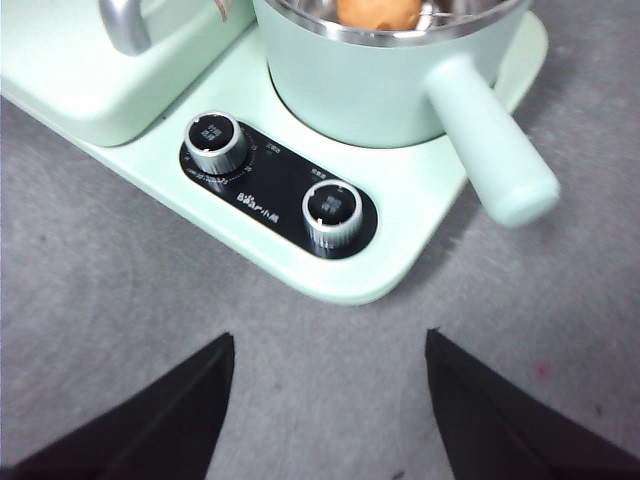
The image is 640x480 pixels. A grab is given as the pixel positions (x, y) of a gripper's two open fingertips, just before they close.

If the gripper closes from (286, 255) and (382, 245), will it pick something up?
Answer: No

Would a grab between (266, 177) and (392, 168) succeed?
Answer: No

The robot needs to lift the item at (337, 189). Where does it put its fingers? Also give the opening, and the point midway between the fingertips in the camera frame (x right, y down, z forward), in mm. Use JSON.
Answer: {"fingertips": [[286, 220], [379, 216]], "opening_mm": 53, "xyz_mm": [3, -11, 258]}

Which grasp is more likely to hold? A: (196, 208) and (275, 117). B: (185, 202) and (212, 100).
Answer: B

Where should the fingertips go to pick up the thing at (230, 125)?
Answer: [[176, 166], [260, 133]]

